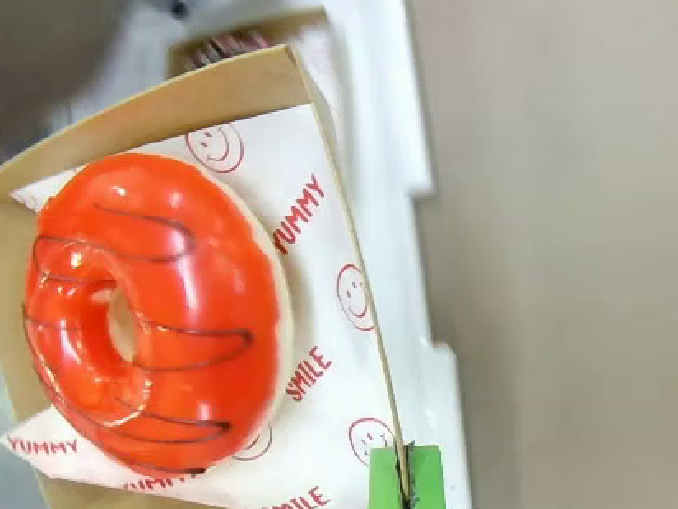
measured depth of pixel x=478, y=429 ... 38.9 cm
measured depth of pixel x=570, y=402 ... 36.7 cm
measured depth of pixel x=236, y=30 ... 39.3 cm
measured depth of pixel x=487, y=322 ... 38.3 cm
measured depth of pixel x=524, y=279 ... 37.3 cm
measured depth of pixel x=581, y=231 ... 35.8 cm
